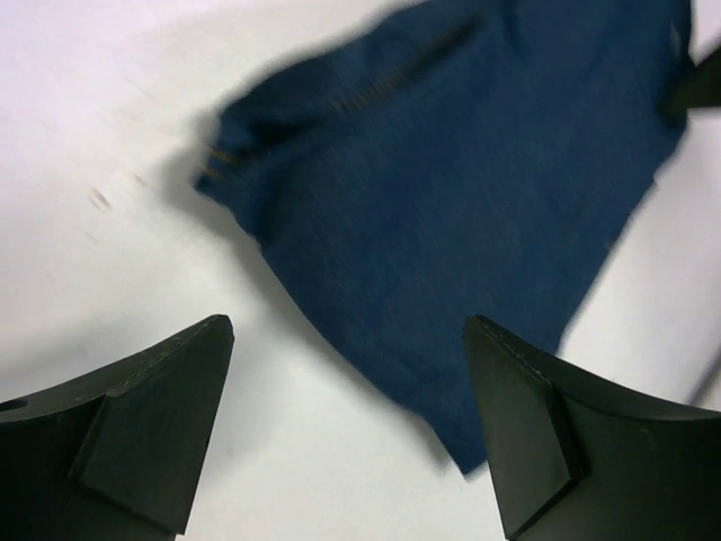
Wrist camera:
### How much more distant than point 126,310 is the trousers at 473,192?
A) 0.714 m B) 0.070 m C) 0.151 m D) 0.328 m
B

